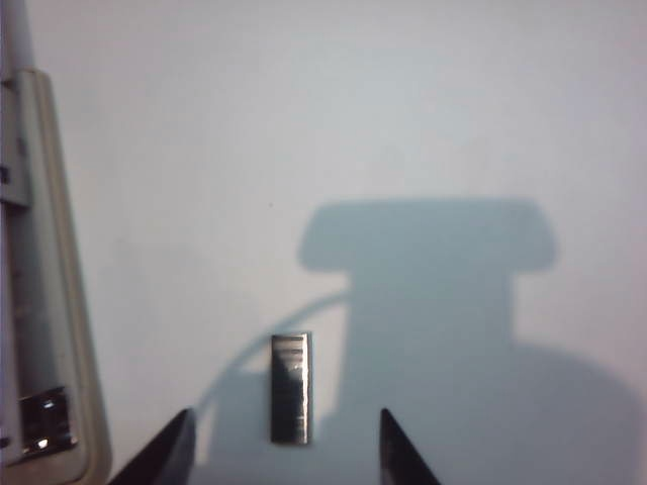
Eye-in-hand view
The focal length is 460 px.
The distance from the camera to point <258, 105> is 174 mm.
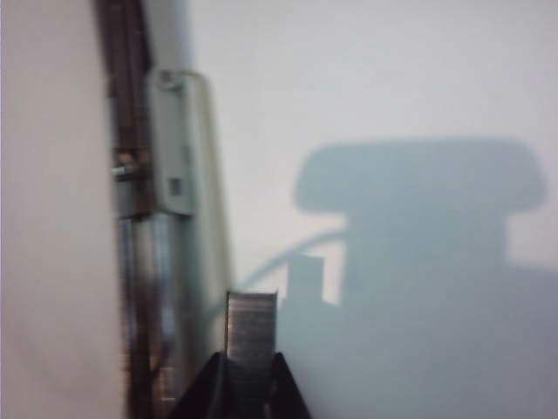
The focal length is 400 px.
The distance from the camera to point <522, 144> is 133 mm.
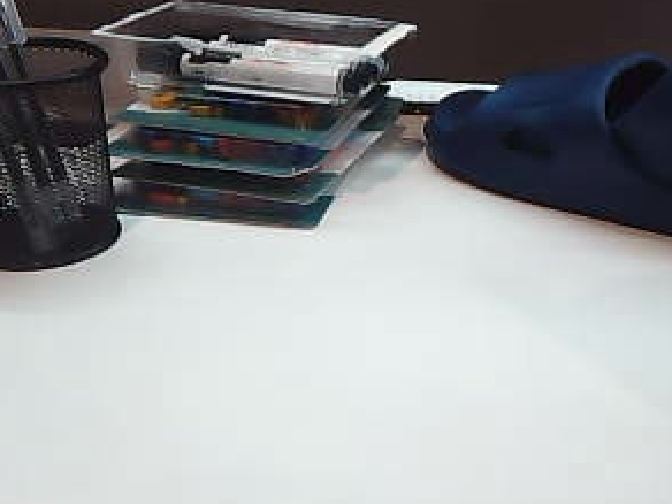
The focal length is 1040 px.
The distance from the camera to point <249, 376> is 446 mm.
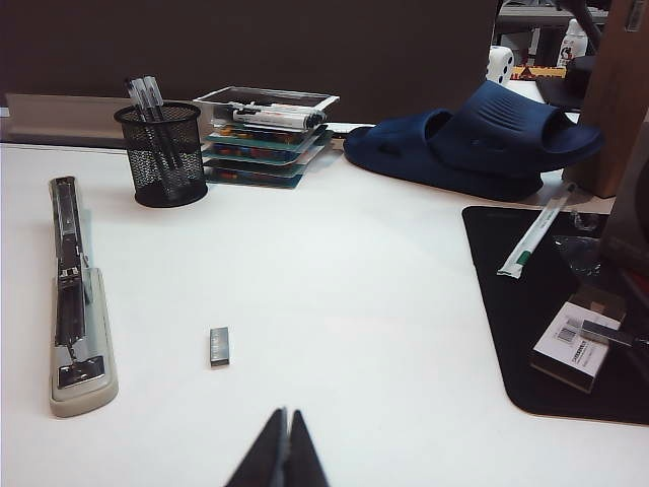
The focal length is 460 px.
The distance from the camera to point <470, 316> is 361 mm.
